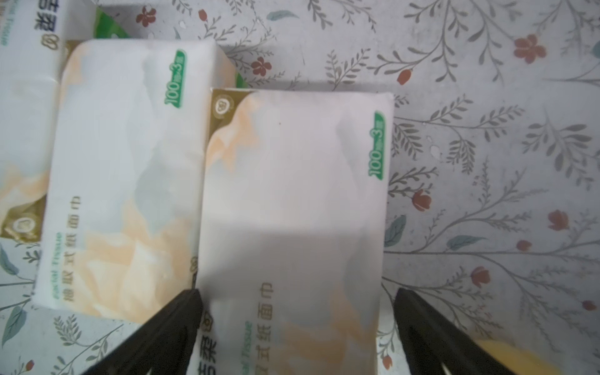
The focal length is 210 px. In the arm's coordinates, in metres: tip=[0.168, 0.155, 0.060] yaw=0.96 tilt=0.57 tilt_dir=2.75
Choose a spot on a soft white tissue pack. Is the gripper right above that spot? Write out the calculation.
Soft white tissue pack: at (122, 222)
Where the gripper would land: (308, 270)
Gap right in the image ≈ -0.081 m
Gap up in the image ≈ 0.034 m
Image right, in the arm's axes = (cos(yaw), sin(yaw)) = (cos(0.96), sin(0.96)) = (0.574, 0.819)
Image up, in the arm's axes = (-sin(yaw), cos(yaw)) = (-0.819, 0.574)
Move = gap right × image right + gap up × image up = -0.081 × (0.574, 0.819) + 0.034 × (-0.819, 0.574) = (-0.074, -0.047) m
Target = tip + move = (0.168, 0.155) + (-0.074, -0.047) = (0.094, 0.108) m
Distance to move = √((-0.074)² + (-0.047)²) = 0.088 m
Lined up (within 0.02 m)? 0.088 ≥ 0.02, so no
